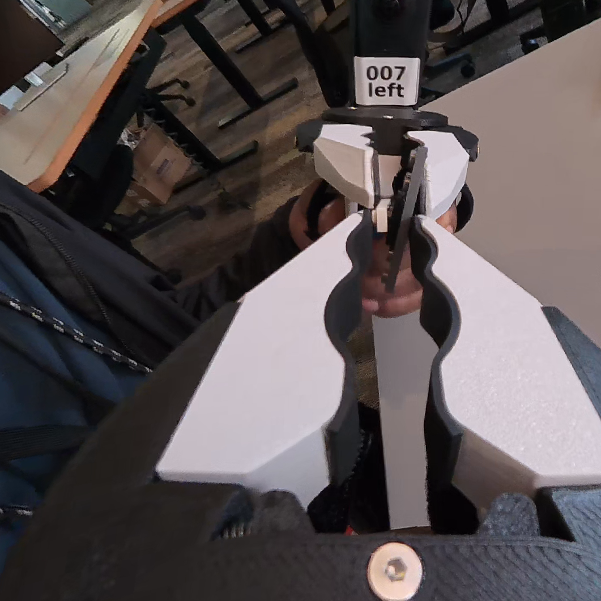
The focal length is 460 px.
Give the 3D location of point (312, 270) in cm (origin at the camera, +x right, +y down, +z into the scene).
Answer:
(0.4, -0.8, 10.7)

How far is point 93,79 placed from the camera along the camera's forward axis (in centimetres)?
165.1

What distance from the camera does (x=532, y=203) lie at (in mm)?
354

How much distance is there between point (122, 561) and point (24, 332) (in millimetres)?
285

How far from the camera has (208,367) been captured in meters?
0.087

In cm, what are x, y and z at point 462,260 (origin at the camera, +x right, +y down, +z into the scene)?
(4.0, -1.0, 10.4)

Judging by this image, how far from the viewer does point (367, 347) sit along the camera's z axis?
4.500ft

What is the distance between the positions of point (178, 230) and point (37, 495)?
2267 mm

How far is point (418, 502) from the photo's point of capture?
300 mm

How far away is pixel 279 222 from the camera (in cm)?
32.2

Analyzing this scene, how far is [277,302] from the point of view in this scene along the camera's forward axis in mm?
99

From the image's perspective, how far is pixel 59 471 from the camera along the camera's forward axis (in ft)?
0.980

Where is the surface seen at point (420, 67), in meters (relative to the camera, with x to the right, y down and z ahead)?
(0.073, -0.141, 0.253)

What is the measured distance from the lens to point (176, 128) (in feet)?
7.493
